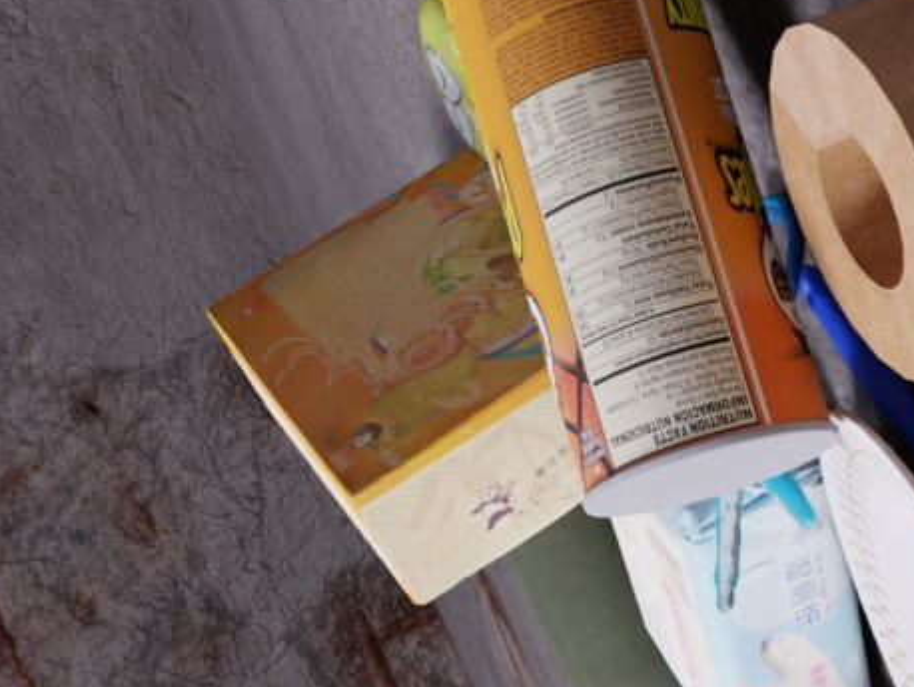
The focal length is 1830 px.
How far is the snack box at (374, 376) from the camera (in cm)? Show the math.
Edge pixels: (336, 227), (525, 542)
Physical size ≈ 15.7 cm
Apparent size = sqrt((525 - 336)^2 + (542 - 227)^2) = 367 px
Depth = focal length * physical size / apparent size = 1830 * 15.7 / 367 = 78.3 cm
